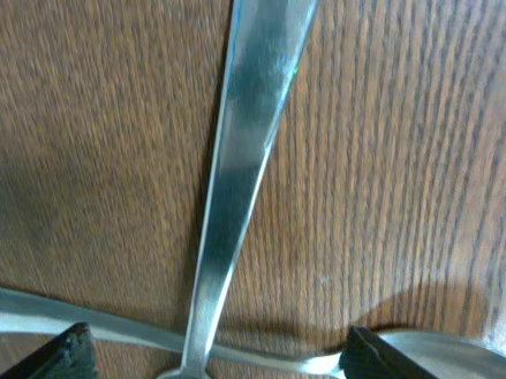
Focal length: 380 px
the thin metal utensil at <271, 22> lateral offset (inches) = right: 0.5
camera depth of the thin metal utensil at <271, 22> (inches) = 3.3
